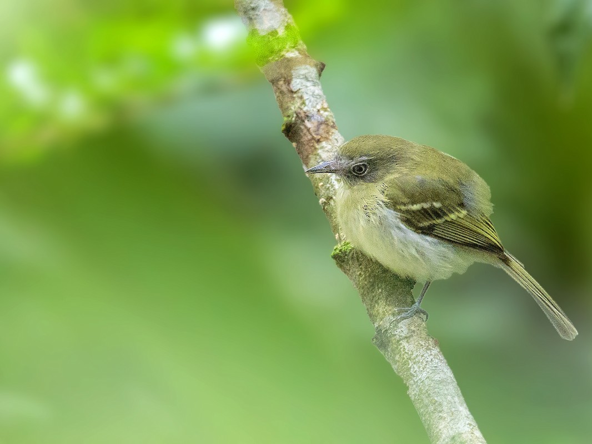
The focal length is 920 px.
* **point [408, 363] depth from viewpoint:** 24 centimetres
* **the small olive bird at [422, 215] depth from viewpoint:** 30 centimetres
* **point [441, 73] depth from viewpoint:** 35 centimetres
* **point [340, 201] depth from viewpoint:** 30 centimetres
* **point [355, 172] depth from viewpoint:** 30 centimetres
